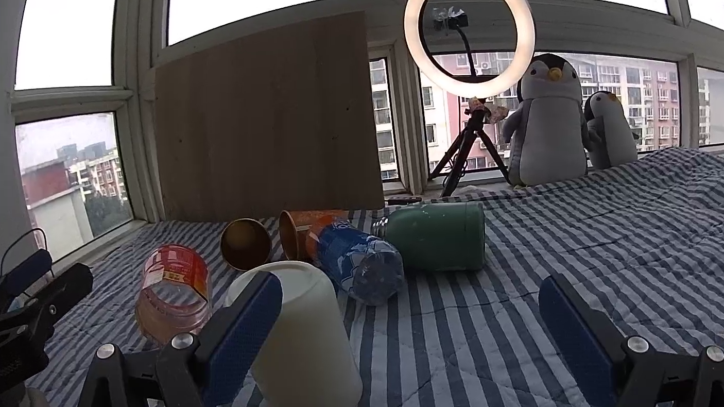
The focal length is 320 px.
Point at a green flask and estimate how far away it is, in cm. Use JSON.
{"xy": [434, 236], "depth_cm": 32.9}
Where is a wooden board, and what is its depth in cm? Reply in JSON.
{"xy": [265, 125], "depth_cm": 60.3}
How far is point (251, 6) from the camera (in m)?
0.620
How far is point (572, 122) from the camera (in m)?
0.603
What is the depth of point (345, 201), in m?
0.624
